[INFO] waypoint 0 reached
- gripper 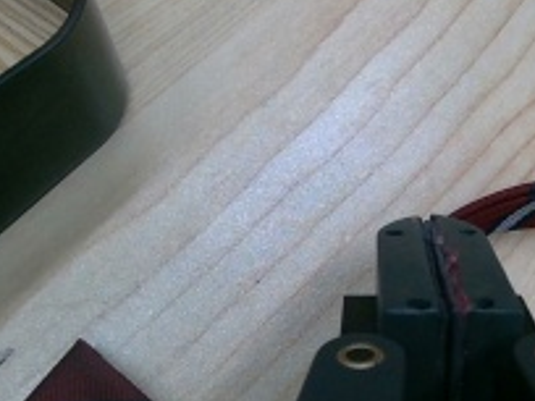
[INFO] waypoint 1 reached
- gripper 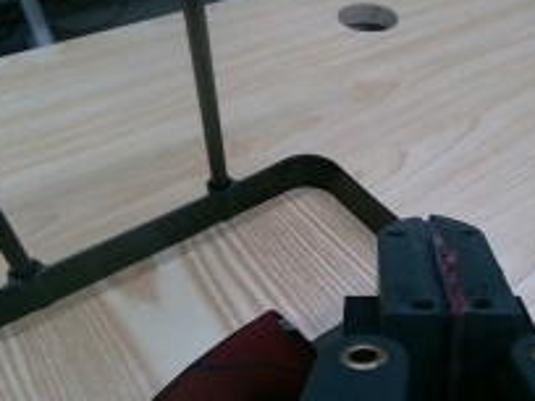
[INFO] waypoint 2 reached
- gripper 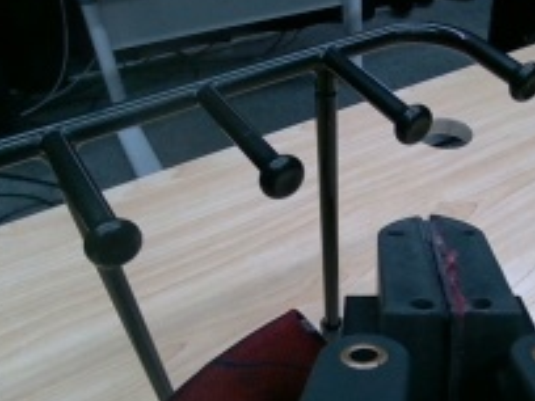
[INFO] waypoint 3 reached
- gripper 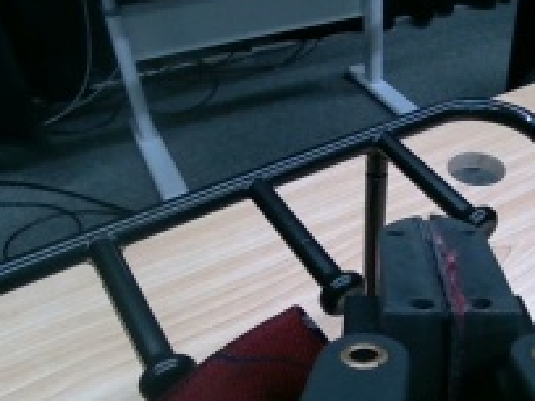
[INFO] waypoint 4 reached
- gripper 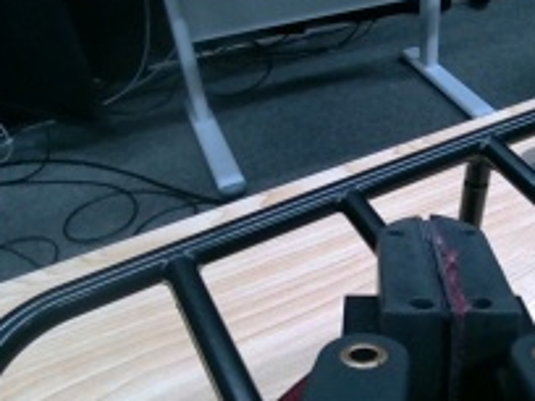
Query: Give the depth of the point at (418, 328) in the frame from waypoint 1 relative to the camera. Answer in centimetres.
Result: 7.6 centimetres from the camera.
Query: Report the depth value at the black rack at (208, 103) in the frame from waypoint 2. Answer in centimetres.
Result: Somewhere near 17.6 centimetres.
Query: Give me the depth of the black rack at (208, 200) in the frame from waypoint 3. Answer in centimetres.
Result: The depth is 16.4 centimetres.
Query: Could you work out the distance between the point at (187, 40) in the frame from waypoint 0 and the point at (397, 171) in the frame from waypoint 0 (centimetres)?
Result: Close to 5.9 centimetres.
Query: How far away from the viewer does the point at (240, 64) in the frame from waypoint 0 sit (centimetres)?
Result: I'd say 13.9 centimetres.
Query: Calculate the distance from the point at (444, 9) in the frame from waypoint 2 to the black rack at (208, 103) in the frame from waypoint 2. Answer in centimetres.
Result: My estimate is 234.1 centimetres.
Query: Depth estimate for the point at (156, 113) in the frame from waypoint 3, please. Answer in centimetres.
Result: Close to 185.0 centimetres.
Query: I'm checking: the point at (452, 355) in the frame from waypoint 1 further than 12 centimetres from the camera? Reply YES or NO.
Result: NO
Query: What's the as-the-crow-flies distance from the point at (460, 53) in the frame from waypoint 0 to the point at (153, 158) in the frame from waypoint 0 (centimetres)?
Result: It's about 7.6 centimetres.
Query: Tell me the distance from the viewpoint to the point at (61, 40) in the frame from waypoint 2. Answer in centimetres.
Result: The camera is 181.5 centimetres from the point at (61, 40) in the frame from waypoint 2.
